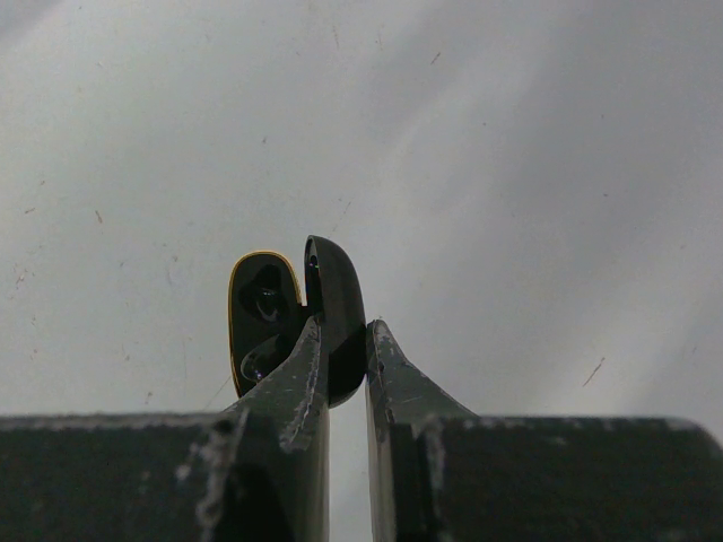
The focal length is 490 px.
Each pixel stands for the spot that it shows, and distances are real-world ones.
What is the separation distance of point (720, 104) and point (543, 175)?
15.6 centimetres

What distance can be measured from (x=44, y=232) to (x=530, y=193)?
1.004ft

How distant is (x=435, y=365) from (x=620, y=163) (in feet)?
0.645

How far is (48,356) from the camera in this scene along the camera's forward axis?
0.900 feet

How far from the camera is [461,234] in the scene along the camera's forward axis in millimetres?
324

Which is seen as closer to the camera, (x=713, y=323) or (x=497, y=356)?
(x=497, y=356)

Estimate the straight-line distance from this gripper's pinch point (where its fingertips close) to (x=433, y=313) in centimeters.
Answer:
17.7

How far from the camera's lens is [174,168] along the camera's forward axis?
291mm

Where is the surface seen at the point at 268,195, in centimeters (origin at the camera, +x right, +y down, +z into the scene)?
(-5.8, -4.7, 30.1)

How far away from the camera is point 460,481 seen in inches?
1.27

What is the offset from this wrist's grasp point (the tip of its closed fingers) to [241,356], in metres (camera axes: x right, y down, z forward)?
(-0.034, 0.009, 0.001)

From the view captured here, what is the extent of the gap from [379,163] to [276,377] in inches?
9.43

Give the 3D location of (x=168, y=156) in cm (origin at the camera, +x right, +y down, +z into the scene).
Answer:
(-11.6, -6.9, 29.0)

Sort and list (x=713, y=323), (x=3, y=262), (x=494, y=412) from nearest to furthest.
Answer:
(x=3, y=262) < (x=494, y=412) < (x=713, y=323)

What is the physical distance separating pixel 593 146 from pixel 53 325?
36.8cm

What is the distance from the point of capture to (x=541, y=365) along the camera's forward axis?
332 millimetres

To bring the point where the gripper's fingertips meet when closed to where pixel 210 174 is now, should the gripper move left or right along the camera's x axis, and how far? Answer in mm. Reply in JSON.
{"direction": "left", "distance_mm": 89}

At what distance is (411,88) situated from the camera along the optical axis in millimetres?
320

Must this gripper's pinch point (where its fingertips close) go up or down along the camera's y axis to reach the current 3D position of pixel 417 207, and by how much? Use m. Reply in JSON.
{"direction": "up", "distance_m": 0.059}

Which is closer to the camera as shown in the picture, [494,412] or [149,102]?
[149,102]

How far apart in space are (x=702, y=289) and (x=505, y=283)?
156 millimetres

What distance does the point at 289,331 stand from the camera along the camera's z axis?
0.152 metres

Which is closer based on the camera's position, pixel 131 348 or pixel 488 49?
pixel 131 348

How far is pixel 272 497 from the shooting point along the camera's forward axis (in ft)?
0.116

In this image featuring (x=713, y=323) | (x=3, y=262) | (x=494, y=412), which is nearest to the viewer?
(x=3, y=262)

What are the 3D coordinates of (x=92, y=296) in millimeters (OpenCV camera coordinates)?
(-158, 15, 280)

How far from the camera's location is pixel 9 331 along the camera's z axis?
27.1 cm
